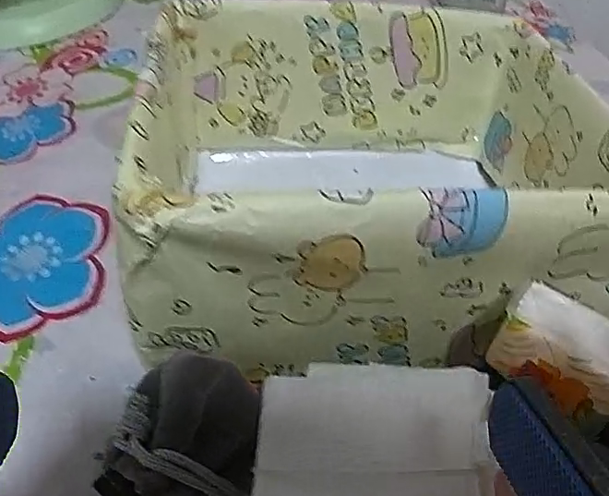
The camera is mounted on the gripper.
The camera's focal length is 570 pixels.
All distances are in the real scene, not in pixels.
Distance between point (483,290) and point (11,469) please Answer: Just about 18.4 cm.
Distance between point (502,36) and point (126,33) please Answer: Just about 31.3 cm.
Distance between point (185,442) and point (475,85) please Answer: Just about 23.9 cm.
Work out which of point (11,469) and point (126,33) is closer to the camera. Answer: Closer: point (11,469)
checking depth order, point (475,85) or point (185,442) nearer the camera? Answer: Point (185,442) sits closer.
